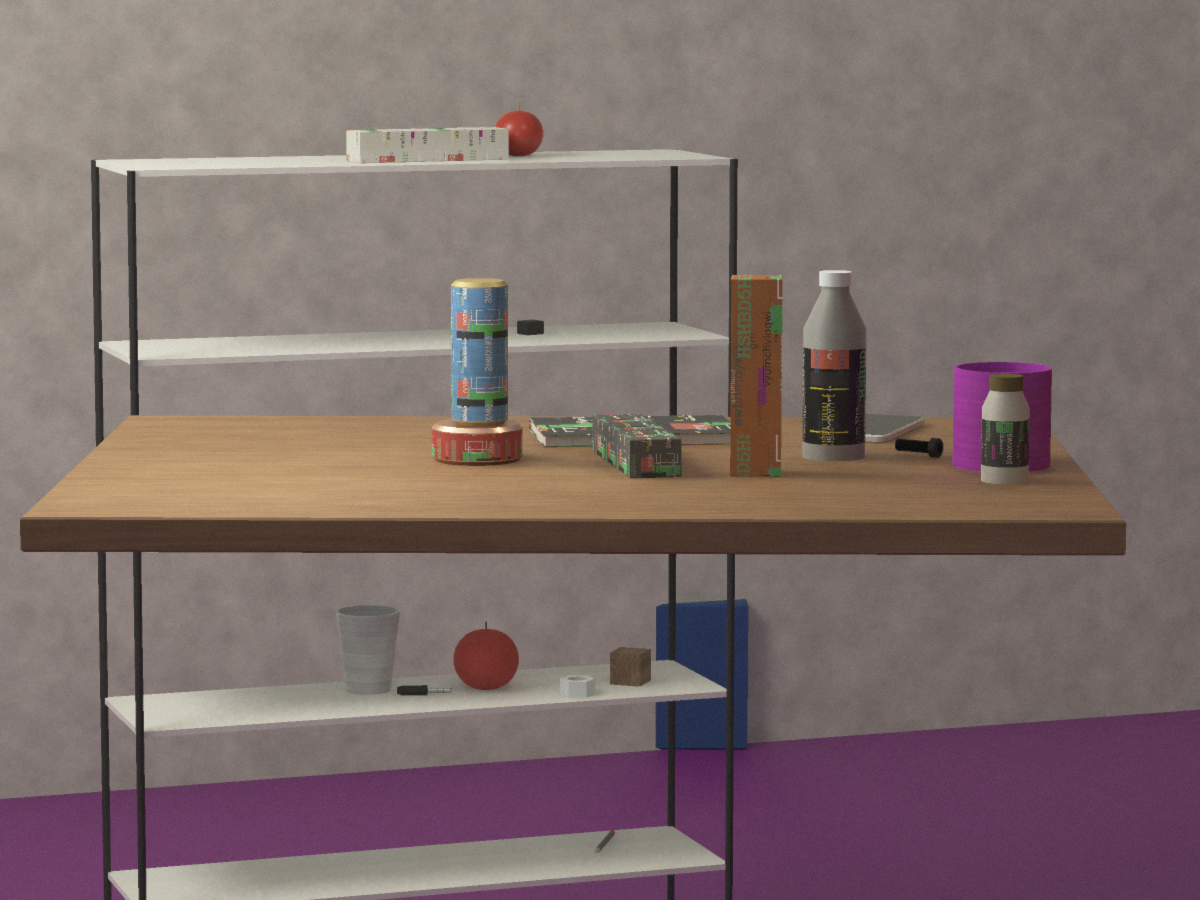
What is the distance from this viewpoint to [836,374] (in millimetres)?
3434

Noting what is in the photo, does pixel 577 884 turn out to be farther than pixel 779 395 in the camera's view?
Yes

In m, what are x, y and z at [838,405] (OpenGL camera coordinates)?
(0.223, 0.042, -3.438)

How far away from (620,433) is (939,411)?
3141 mm

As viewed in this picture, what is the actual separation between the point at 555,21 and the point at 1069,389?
116.5 cm

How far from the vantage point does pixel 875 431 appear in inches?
141.36

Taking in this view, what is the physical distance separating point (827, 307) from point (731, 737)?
1.30 meters

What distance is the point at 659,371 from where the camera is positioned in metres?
6.28

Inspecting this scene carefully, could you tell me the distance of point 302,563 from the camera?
20.062 feet

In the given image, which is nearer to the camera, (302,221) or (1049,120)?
(302,221)

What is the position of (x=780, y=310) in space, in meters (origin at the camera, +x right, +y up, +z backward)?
(0.163, 0.126, -3.323)

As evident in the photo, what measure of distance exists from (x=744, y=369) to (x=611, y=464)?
0.17 m

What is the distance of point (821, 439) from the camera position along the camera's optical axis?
11.304ft

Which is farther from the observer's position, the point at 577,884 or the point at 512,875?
the point at 577,884

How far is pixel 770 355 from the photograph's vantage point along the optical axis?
3.33m

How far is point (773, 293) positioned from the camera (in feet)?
10.90

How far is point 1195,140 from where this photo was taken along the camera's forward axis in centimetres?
655.4

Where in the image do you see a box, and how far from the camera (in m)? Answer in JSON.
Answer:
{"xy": [756, 375], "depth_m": 3.333}
